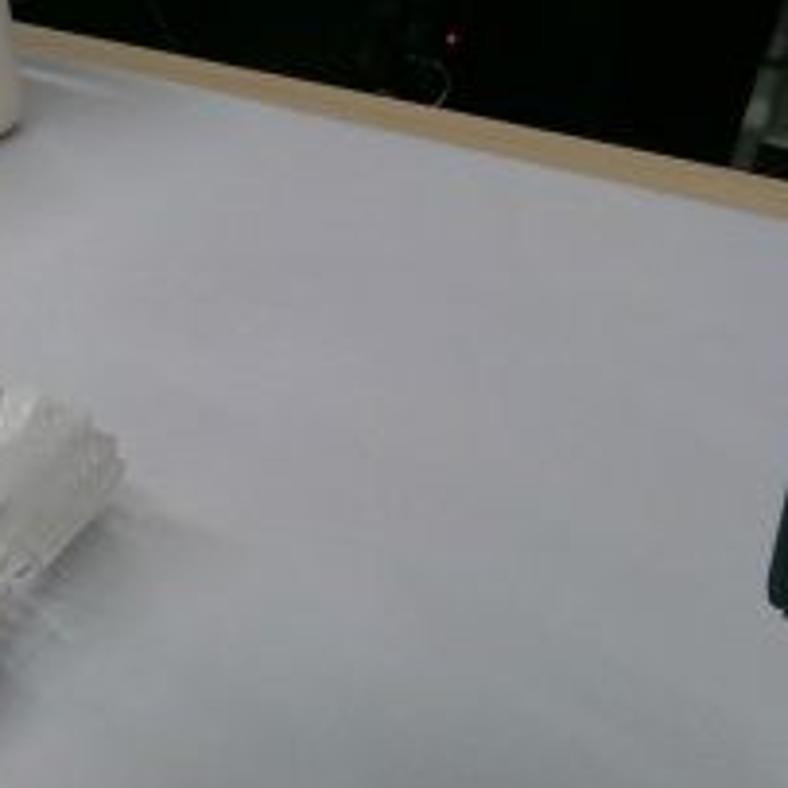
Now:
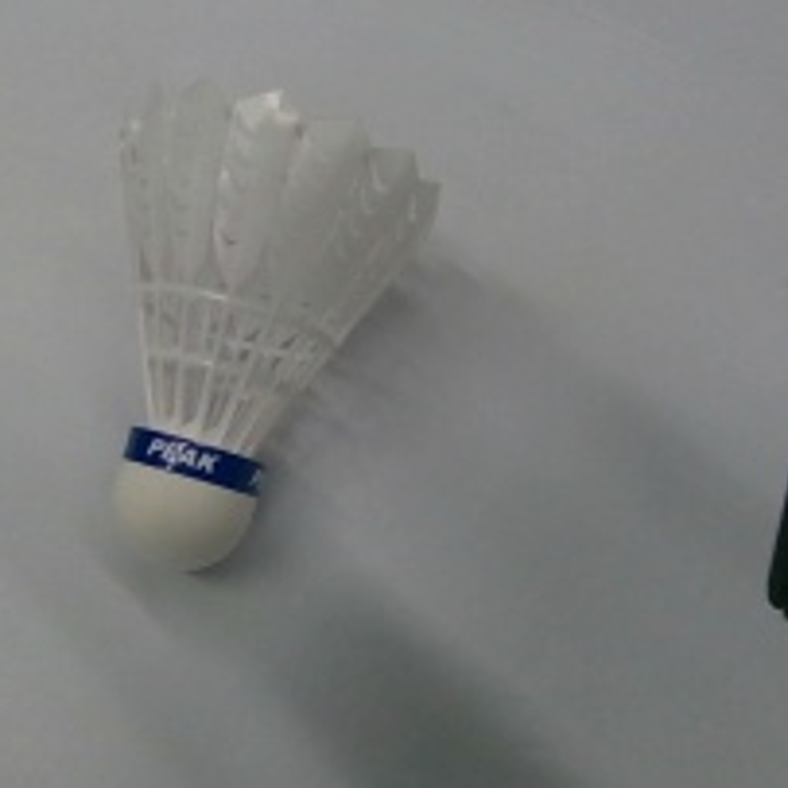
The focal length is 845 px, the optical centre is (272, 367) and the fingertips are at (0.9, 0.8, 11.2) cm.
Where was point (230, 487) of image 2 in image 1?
out of view
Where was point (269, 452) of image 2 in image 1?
out of view
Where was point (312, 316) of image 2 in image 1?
[21, 535]
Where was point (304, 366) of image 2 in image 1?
[19, 578]
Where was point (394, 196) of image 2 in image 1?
[75, 440]
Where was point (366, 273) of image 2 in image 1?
[58, 497]
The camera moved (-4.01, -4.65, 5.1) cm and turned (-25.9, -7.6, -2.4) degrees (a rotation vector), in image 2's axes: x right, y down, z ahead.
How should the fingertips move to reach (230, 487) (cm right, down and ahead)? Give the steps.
Match in image 1: out of view, so can't triangulate
Depth ~ 14.7 cm
Right of the camera = (x - centre x) * depth / focal length = (230 - 272) * 14.7 / 845 = -0.7 cm
Down from the camera = (y - centre y) * depth / focal length = (487 - 367) * 14.7 / 845 = 2.1 cm
From the fingertips = (right, down, depth) - fingertips = (-0.7, 2.1, 14.7) - (0.9, 0.8, 11.2) = (-1.6, 1.3, 3.5) cm
If I closed now, would that point be between the fingertips? no
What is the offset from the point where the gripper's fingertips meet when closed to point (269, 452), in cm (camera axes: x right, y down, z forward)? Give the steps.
Match in image 1: out of view, so can't triangulate
Depth ~ 17.2 cm
Right of the camera = (x - centre x) * depth / focal length = (269 - 272) * 17.2 / 845 = -0.1 cm
Down from the camera = (y - centre y) * depth / focal length = (452 - 367) * 17.2 / 845 = 1.7 cm
From the fingertips = (right, down, depth) - fingertips = (-0.1, 1.7, 17.2) - (0.9, 0.8, 11.2) = (-1.0, 0.9, 6.0) cm
If I closed now, would that point be between the fingertips? no
